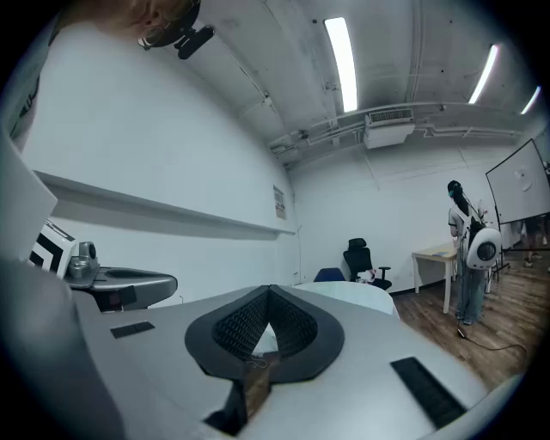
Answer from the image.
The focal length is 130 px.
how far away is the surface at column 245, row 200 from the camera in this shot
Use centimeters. I'd say 131.9 cm.
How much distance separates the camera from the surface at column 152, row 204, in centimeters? It's 62.4 cm away.
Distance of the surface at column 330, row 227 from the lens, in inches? The depth is 91.5 in.
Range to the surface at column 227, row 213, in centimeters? Estimated at 106.6 cm.
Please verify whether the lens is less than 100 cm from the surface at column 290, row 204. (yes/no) No.
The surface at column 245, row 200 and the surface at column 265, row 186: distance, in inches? That's roughly 22.4 in.
